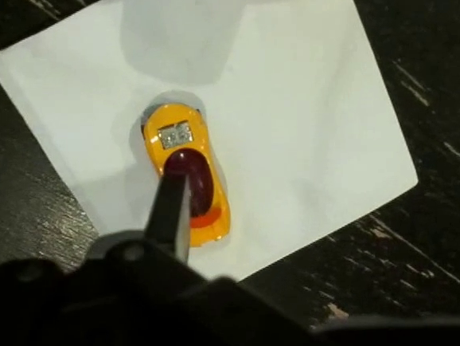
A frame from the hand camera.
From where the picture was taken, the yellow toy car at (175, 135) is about 27.5 cm away.
